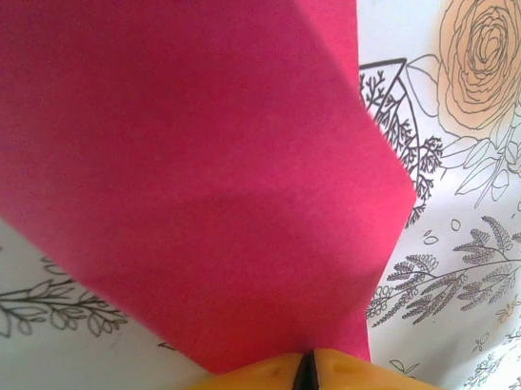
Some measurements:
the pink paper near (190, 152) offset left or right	0.02 m left.
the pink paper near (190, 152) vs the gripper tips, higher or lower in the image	Higher.
